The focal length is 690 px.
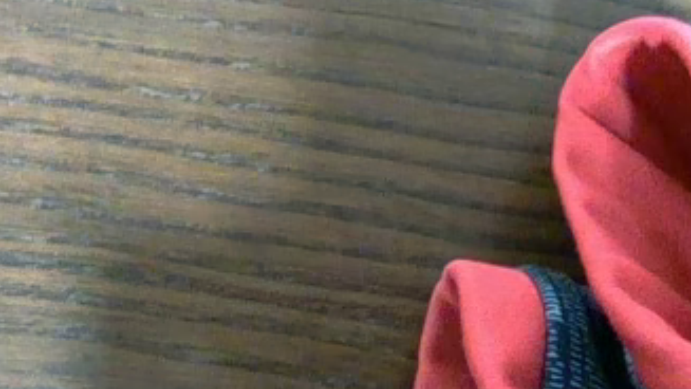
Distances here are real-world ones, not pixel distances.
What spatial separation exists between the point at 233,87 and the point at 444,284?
0.159ft

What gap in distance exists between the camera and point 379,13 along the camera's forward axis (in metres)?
0.123

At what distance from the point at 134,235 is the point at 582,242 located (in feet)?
0.235

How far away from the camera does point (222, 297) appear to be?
4.39 inches

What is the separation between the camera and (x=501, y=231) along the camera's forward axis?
117 millimetres

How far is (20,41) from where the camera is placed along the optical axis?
11.7cm

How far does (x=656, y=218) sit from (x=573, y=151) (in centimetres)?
1.7

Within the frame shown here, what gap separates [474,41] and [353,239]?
0.138 feet

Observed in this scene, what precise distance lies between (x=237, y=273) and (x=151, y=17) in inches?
1.81

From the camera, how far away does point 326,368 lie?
110 millimetres

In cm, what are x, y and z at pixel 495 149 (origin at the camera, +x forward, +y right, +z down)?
(11.9, 2.6, -0.8)

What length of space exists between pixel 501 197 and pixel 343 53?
0.037 meters

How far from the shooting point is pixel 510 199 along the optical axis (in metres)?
0.118

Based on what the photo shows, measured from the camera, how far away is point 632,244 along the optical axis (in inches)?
4.19

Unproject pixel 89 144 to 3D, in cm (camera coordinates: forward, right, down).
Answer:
(11.5, -4.1, -0.8)

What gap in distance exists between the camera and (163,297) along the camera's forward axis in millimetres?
111

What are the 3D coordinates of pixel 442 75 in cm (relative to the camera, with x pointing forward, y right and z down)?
(12.1, 1.7, -2.1)

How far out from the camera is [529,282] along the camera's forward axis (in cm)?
10.2
